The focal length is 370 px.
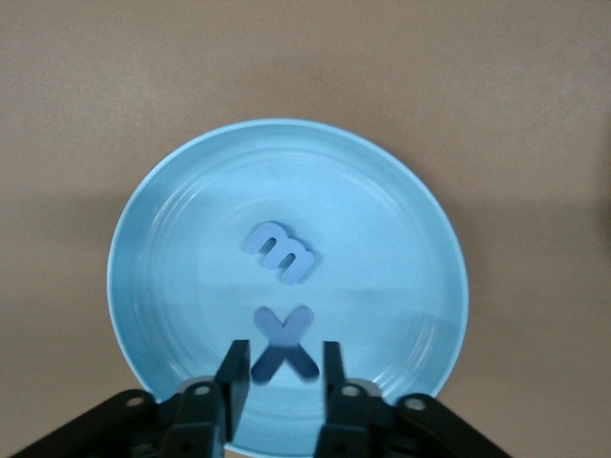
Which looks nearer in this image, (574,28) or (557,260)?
(574,28)

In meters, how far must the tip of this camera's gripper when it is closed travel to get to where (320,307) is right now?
0.06

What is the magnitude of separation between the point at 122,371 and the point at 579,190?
0.30 meters

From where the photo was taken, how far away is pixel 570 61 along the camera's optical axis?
184 mm

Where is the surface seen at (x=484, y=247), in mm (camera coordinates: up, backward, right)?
(-8, -206, 99)

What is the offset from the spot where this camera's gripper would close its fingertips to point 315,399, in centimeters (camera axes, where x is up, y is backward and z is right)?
(-4.2, -6.6, 1.5)

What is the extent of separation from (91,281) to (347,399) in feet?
0.65

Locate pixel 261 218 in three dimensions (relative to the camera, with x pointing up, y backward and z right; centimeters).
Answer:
(0.8, -21.1, -2.7)

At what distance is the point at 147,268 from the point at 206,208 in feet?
0.16

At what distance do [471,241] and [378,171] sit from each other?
69 millimetres

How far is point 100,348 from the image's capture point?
246mm

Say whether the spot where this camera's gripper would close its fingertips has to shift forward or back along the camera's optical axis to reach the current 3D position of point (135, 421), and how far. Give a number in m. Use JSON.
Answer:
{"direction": "back", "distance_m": 0.062}

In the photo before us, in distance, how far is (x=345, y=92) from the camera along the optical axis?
0.20 meters

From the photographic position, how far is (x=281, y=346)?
8.78 inches

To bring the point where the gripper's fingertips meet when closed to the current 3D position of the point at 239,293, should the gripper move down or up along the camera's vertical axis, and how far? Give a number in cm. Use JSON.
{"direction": "up", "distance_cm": 2.6}

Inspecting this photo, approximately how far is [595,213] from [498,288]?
0.06 m

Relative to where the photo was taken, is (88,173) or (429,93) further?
(88,173)

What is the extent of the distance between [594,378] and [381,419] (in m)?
0.18

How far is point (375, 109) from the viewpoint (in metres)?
0.20

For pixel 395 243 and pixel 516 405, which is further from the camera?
pixel 516 405

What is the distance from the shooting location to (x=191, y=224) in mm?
213

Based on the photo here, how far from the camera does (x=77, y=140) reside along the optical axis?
0.715 feet

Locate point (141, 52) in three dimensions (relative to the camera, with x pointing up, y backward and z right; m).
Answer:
(0.100, -0.204, -0.093)

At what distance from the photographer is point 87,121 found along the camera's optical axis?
0.706 ft

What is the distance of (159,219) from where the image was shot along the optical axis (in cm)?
20.6
